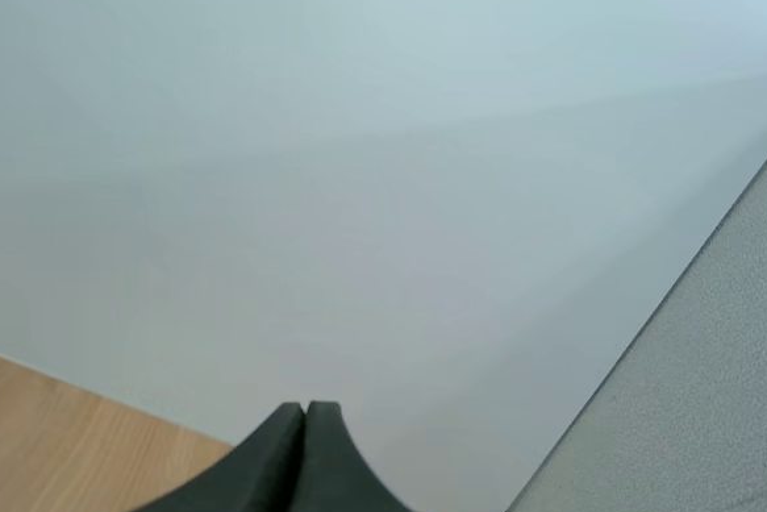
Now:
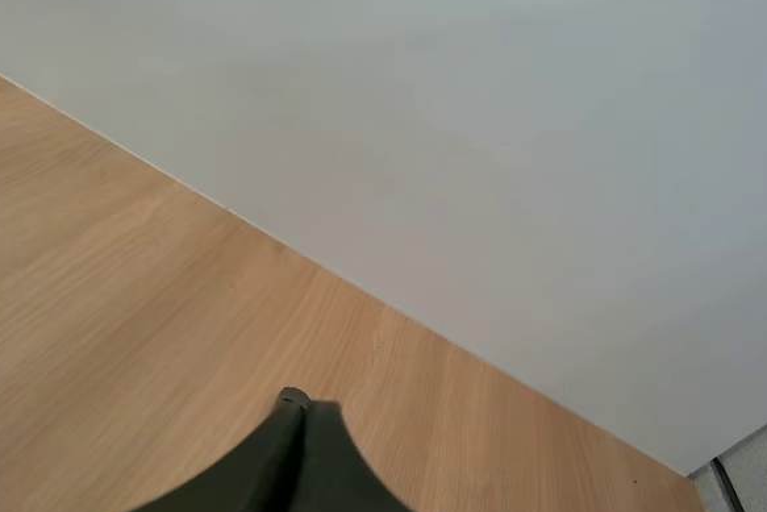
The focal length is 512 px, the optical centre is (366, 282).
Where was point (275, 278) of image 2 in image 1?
[46, 420]
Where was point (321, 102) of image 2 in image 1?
[87, 232]
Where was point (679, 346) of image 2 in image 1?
[454, 420]
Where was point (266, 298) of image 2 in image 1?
[33, 445]
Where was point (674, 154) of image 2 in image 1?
[415, 260]
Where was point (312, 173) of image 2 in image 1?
[84, 302]
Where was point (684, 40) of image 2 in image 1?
[403, 172]
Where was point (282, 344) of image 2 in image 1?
[52, 496]
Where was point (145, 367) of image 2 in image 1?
out of view
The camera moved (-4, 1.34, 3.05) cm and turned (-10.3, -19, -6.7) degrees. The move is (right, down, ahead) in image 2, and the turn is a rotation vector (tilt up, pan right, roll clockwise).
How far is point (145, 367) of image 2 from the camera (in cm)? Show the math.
Match in image 1: out of view, so can't triangulate
Depth: about 36.6 cm
